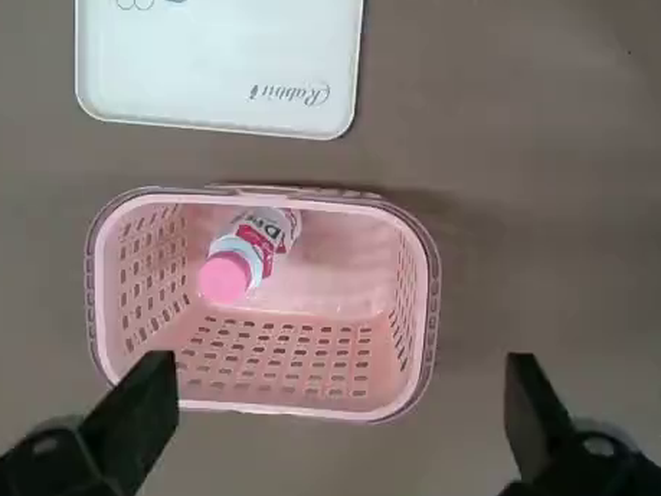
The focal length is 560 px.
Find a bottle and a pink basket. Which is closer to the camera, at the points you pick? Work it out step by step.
Bottle: pixel (261, 235), depth ≈ 49.5 cm
Pink basket: pixel (331, 341), depth ≈ 61.6 cm
Comparison: 49.5 < 61.6
Closer to the camera: bottle
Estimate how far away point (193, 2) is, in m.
0.598
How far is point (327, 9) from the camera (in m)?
0.594
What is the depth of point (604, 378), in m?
0.656
